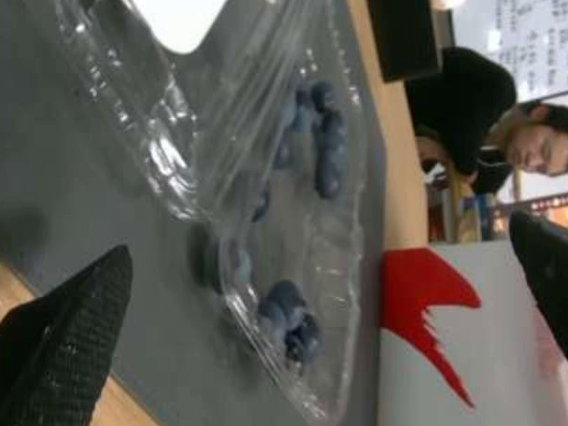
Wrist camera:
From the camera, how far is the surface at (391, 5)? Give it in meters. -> Approximately 0.571m
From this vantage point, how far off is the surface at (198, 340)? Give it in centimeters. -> Approximately 17.9cm
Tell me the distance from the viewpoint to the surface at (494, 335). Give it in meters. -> Approximately 0.399m
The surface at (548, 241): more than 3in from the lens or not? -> Yes
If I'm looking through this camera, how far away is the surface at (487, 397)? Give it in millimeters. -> Approximately 376mm
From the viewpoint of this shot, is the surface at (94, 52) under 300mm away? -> Yes
